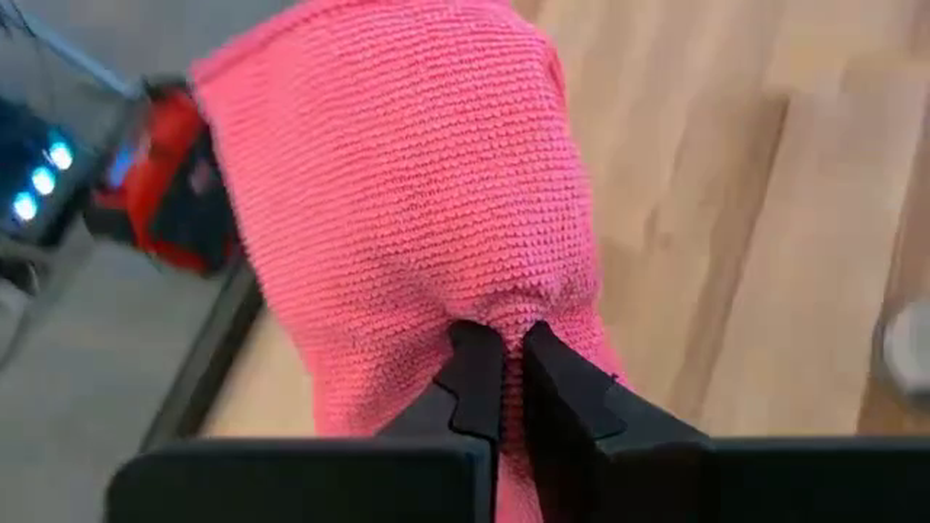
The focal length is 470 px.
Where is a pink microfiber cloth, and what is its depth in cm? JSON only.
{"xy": [382, 102], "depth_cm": 9.6}
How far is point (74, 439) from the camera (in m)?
1.49
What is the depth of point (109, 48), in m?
2.52
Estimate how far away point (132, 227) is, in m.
1.35
